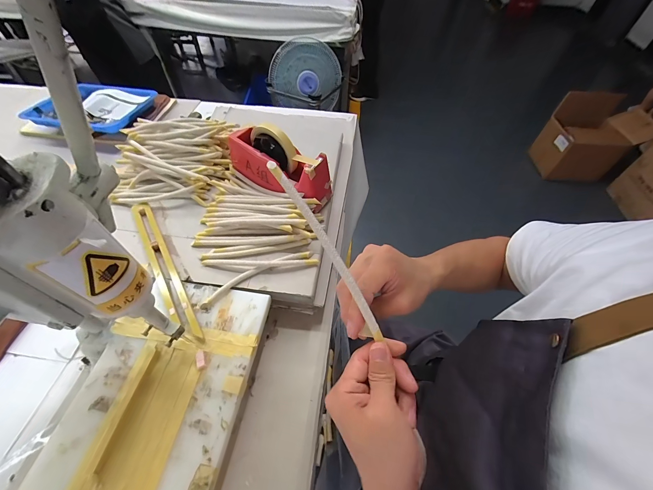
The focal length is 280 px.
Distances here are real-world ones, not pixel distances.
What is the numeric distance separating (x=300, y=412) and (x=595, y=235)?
1.340 feet

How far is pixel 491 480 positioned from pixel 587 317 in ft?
0.526

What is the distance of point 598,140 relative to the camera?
4.977 ft

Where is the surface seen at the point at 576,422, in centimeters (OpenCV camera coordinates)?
(17.8, 12.6, 19.8)

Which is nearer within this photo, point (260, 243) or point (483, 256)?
point (483, 256)

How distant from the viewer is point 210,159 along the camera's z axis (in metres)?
0.559

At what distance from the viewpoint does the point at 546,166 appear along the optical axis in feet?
5.328

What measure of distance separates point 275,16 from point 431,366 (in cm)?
178.0

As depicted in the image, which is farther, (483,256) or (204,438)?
(483,256)

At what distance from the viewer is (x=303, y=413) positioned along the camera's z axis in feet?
1.282

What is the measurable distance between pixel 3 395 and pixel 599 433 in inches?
26.56

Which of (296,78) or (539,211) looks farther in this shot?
(539,211)

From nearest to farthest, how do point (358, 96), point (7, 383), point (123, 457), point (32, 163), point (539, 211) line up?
point (32, 163)
point (123, 457)
point (7, 383)
point (539, 211)
point (358, 96)

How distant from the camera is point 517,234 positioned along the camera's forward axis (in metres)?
0.384

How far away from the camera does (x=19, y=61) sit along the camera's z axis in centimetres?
154.9

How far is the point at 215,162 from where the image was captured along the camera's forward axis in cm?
56.7

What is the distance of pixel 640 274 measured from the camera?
221 millimetres

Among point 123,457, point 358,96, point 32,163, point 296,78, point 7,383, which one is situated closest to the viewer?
point 32,163

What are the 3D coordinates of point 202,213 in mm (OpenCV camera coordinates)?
(-233, -60, 524)

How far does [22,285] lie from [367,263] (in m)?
0.270

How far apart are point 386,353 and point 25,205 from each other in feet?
0.912

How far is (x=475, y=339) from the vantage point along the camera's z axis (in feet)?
1.089

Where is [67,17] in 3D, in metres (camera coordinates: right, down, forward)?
(-1.229, -1.081, 1.325)
